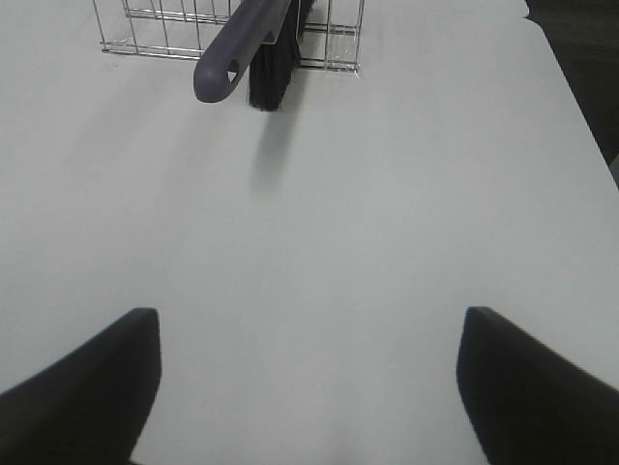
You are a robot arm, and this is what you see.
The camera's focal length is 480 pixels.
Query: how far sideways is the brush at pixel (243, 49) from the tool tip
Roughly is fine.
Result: 5 centimetres left, roughly.
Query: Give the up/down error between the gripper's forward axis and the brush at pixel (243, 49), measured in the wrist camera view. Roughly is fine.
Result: The brush at pixel (243, 49) is 6 centimetres up.
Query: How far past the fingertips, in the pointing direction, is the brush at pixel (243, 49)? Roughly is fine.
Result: 33 centimetres from the fingertips.
